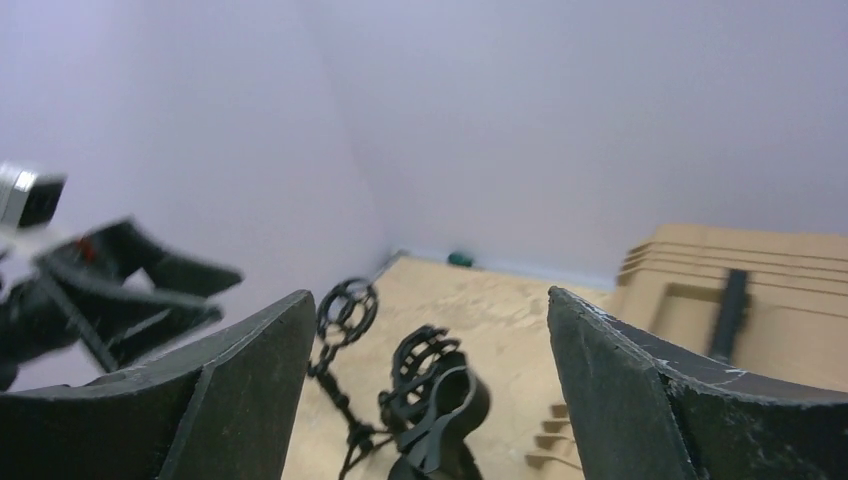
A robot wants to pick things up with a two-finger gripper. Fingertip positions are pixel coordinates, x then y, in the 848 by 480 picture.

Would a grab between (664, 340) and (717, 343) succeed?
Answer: No

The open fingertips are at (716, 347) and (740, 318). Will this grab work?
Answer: No

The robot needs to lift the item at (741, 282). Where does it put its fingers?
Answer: [[700, 327], [758, 339]]

